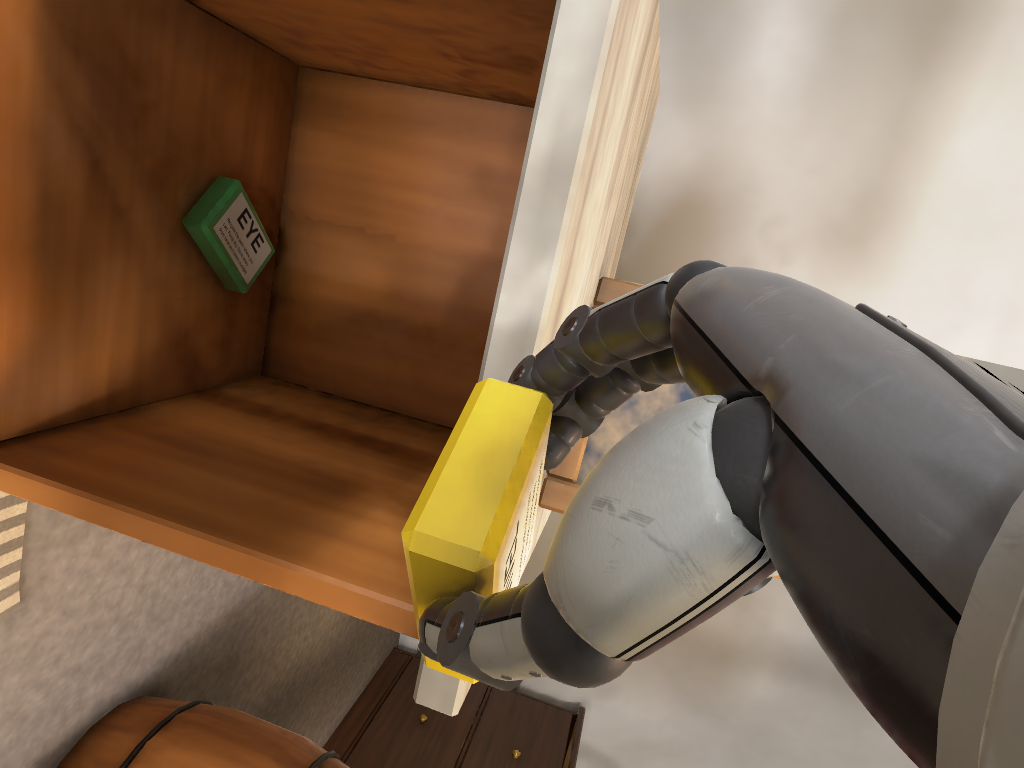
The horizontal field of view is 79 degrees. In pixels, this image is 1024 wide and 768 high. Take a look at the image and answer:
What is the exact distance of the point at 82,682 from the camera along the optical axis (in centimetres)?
90.2

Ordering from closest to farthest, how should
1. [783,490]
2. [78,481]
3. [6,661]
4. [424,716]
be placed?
1. [783,490]
2. [78,481]
3. [6,661]
4. [424,716]

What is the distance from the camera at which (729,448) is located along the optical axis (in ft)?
0.24

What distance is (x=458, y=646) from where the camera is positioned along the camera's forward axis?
11.2cm

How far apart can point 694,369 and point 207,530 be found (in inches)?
11.15

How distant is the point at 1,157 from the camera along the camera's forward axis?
305 mm

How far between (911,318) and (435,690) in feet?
1.49

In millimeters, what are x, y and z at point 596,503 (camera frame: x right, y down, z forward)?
(11, 16, 83)

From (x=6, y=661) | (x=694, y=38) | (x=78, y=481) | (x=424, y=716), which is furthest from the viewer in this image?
(x=424, y=716)

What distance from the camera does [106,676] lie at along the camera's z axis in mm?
947

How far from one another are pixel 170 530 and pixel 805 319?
0.31 meters

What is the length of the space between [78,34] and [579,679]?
0.41 metres

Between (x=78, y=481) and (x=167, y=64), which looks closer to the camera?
(x=78, y=481)

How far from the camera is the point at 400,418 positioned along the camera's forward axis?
20.96 inches

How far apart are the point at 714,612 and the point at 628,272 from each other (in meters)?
0.47

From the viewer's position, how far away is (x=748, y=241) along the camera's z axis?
1.654ft

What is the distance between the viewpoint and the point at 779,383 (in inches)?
2.92

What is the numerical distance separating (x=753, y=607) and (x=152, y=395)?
7.309 feet

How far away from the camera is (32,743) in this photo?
841 mm

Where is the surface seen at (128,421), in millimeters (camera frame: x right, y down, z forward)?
(-253, 25, 407)

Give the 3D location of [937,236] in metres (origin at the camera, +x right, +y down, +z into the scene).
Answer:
(0.326, -0.113, 0.473)

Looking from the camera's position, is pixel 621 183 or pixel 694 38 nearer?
pixel 621 183

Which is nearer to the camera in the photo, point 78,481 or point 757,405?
point 757,405
